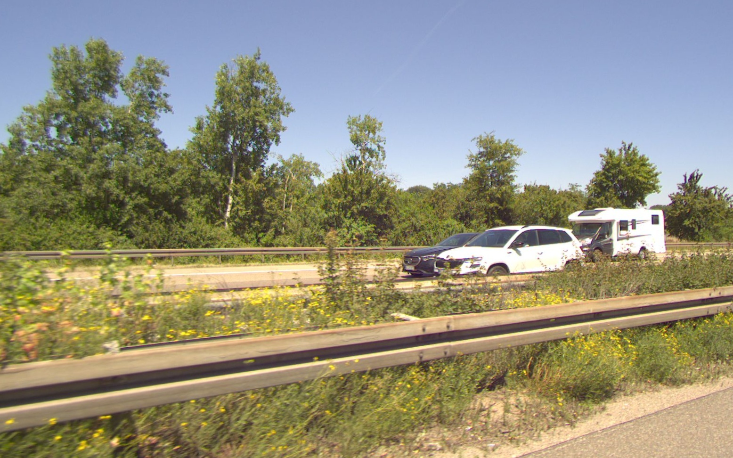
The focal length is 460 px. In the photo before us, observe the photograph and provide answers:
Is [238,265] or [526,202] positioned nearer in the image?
[238,265]

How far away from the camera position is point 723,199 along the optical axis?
49440 millimetres

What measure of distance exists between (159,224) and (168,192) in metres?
1.50

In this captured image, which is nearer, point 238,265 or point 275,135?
point 238,265

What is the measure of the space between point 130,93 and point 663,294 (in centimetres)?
2659

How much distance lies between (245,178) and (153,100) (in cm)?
630

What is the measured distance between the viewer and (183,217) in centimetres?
2463

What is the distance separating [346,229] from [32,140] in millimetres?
15929

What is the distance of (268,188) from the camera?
26.5 metres

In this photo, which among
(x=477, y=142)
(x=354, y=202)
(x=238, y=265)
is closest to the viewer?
(x=238, y=265)

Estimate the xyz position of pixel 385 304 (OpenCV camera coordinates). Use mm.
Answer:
(165, 632, 4062)

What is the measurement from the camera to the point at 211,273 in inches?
634

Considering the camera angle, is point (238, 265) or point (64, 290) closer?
point (64, 290)

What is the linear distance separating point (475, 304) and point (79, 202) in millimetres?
22611

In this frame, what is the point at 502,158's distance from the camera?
109ft

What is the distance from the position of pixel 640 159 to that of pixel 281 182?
32.5 meters

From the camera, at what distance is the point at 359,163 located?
28317 mm

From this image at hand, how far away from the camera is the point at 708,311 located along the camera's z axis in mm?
5391

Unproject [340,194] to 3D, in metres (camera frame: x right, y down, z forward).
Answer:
(-1.55, -2.02, 28.14)

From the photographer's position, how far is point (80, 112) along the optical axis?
22.8 meters

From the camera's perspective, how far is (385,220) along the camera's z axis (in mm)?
29616

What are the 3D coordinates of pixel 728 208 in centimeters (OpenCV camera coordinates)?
(4016, -215, 4960)

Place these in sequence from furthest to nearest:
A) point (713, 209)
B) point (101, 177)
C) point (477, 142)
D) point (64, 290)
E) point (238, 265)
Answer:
point (713, 209) → point (477, 142) → point (101, 177) → point (238, 265) → point (64, 290)
